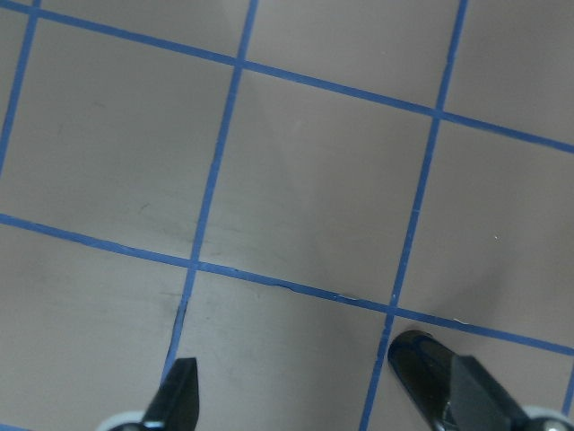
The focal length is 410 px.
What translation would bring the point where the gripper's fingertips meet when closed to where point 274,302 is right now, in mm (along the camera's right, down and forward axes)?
(-31, 45, 331)

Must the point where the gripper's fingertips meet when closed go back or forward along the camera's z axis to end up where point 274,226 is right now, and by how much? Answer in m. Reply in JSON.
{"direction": "forward", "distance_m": 0.329}

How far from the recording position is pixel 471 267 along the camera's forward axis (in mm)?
501

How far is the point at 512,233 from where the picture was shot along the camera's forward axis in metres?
0.50

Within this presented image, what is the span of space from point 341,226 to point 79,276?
0.31m

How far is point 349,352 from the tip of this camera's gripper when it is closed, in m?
0.36

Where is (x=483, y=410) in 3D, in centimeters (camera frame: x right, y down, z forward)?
(5.7, 5.7, 12.1)

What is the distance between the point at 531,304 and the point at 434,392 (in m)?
0.21

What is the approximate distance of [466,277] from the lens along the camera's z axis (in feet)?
1.64

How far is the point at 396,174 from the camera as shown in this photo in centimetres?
49.5

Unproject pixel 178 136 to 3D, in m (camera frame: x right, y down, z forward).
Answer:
(-0.131, -0.091, 0.483)

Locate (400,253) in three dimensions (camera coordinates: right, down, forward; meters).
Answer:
(0.131, 0.046, 0.497)

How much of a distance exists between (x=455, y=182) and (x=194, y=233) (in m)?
0.32

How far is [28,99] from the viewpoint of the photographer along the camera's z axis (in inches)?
18.70

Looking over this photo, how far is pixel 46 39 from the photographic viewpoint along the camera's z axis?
0.47 metres

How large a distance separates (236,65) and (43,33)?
0.22 m

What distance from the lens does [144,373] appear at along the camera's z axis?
486 millimetres

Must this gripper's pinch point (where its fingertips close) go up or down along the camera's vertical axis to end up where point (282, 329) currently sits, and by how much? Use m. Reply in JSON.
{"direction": "down", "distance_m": 0.077}

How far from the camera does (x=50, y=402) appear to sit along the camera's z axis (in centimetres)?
48.2

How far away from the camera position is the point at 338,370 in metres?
0.50

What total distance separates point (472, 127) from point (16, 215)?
545mm

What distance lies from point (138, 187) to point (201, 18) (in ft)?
0.69
